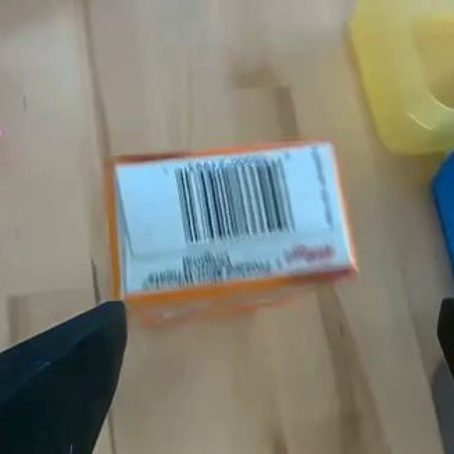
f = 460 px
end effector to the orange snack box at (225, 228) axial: 25 mm
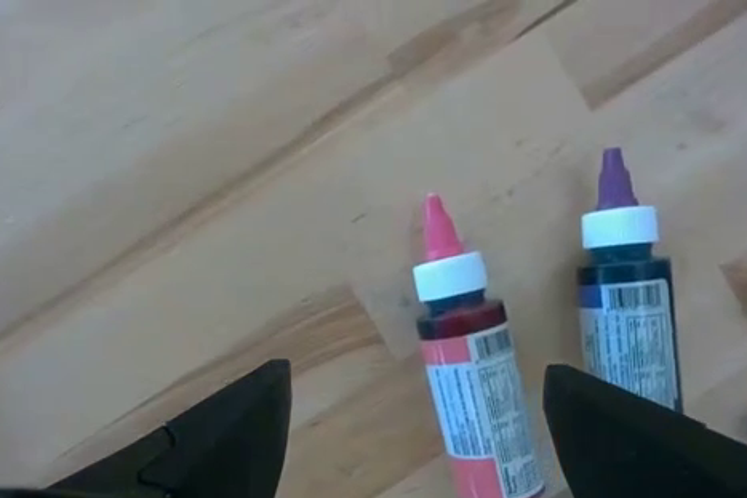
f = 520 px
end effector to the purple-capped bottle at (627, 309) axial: 81 mm
